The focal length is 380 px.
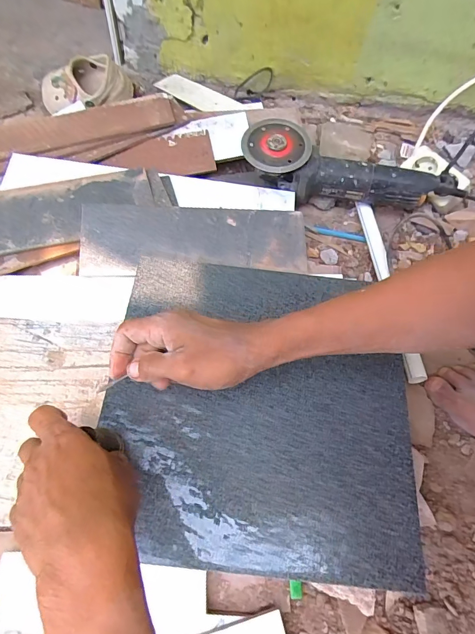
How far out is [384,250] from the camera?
54.8cm

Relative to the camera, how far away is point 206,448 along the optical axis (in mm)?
349

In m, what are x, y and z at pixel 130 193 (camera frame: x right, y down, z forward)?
(-0.145, -0.169, 0.516)

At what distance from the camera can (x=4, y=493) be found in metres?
0.329

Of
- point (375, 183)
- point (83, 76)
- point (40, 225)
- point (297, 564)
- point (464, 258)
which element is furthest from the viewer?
point (83, 76)

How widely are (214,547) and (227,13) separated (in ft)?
2.430

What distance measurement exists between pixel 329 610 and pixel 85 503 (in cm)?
30.5

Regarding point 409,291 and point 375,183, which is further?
point 375,183

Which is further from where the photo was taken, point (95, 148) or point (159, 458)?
point (95, 148)

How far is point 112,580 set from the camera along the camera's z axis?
0.179 m

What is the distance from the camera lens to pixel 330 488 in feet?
1.110

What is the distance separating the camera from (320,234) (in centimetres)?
59.4

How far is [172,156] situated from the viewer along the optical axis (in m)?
0.583

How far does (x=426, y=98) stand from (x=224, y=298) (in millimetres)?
591

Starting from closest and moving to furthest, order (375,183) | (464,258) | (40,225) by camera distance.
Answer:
(464,258) < (40,225) < (375,183)

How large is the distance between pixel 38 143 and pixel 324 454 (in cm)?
57.4

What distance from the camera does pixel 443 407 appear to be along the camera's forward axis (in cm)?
45.8

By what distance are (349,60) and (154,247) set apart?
1.623ft

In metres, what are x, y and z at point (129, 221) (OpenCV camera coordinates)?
(-0.139, -0.124, 0.490)

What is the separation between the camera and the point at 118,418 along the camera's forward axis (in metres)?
0.353

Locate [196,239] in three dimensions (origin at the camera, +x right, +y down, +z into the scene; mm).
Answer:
(-54, -102, 501)

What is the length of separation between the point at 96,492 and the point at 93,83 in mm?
679
